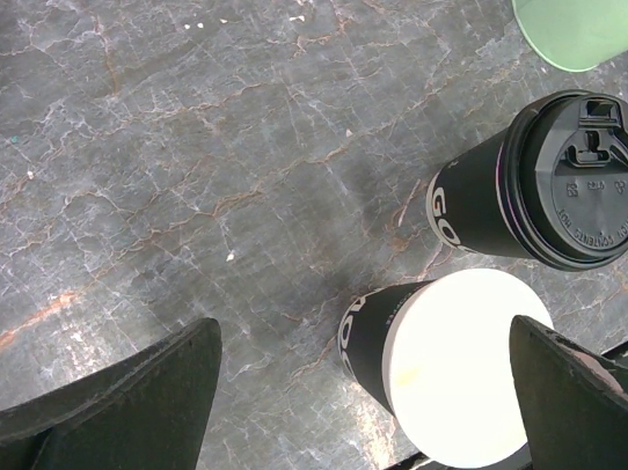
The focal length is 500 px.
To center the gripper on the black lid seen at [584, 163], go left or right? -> right
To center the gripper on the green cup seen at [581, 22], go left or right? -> right
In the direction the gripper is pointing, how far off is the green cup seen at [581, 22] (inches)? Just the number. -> 10
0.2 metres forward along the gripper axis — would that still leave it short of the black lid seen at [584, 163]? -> No.
